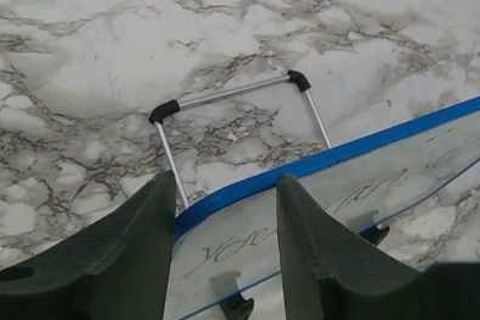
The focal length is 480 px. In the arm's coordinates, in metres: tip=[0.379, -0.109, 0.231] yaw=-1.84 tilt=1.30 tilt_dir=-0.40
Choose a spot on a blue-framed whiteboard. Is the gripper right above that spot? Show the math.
Blue-framed whiteboard: at (371, 161)
Going straight down, the gripper lands at: (219, 188)
Offset right in the image: about 0.069 m
Offset up in the image: about 0.021 m
Image right, in the arm's axes = (cos(yaw), sin(yaw)) = (cos(-1.84), sin(-1.84)) = (-0.266, -0.964)
Image up, in the arm's axes = (-sin(yaw), cos(yaw)) = (0.964, -0.266)
Move = offset right * image right + offset up * image up = 0.069 * (-0.266, -0.964) + 0.021 * (0.964, -0.266) = (0.002, -0.072) m
Goal = tip + move = (0.379, -0.109) + (0.002, -0.072) = (0.381, -0.181) m
Length of the move = sqrt(0.002^2 + (-0.072)^2) = 0.072 m
Lined up (within 0.02 m)? 0.072 >= 0.02, so no
